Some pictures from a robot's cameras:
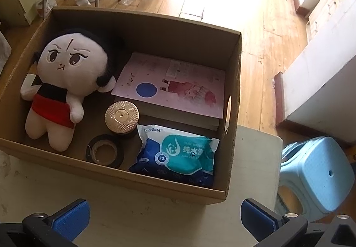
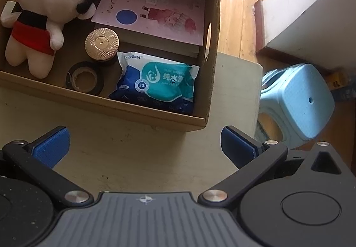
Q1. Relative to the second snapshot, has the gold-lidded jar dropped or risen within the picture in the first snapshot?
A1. dropped

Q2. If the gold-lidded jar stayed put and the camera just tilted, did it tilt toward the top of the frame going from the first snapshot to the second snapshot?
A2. no

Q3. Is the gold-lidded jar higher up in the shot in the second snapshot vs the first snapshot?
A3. yes

